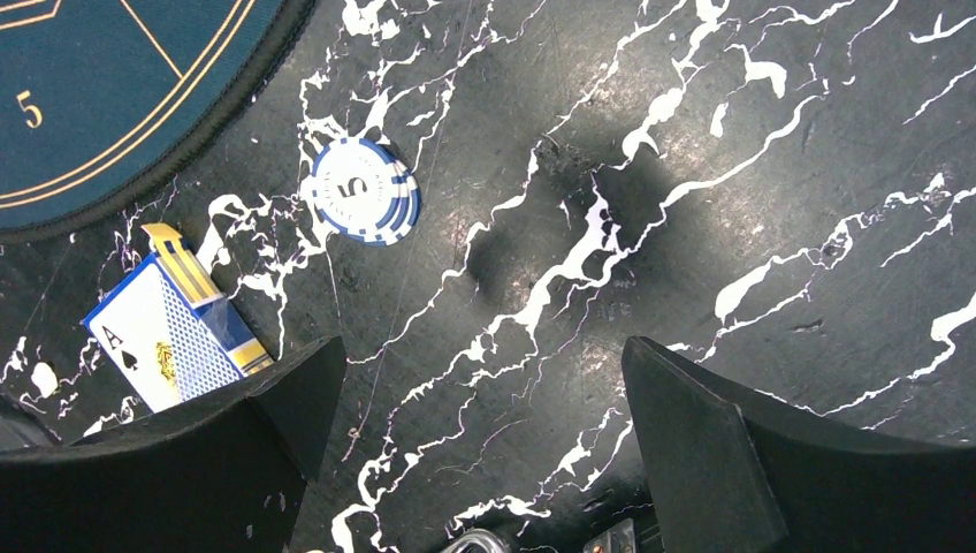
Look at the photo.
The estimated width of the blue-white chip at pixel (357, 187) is 4.2 centimetres.
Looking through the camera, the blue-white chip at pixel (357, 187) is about 20.6 centimetres away.
